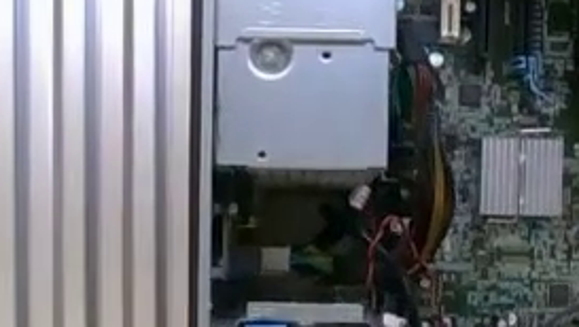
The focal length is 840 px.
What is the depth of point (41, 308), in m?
0.489
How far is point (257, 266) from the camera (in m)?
0.349
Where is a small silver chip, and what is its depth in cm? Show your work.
Position in the image: (522, 164)
Edge pixels: (480, 176), (563, 176)
Apparent size = 563 - 480 = 83 px
Actual size ≈ 4.4 cm
Distance = focal length × actual size / apparent size = 840 × 4.4 / 83 = 44.5 cm
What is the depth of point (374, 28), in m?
0.309
